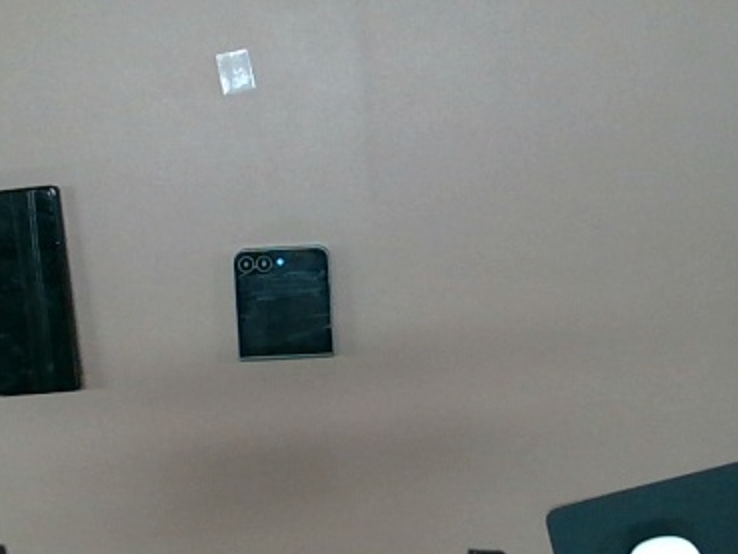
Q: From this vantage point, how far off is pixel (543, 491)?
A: 61.6 centimetres
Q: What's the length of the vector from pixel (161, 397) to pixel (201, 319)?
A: 6.9 centimetres
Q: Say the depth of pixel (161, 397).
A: 58.6 centimetres
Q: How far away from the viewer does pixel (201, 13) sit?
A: 55.6 centimetres
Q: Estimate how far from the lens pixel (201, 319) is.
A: 58.2 centimetres
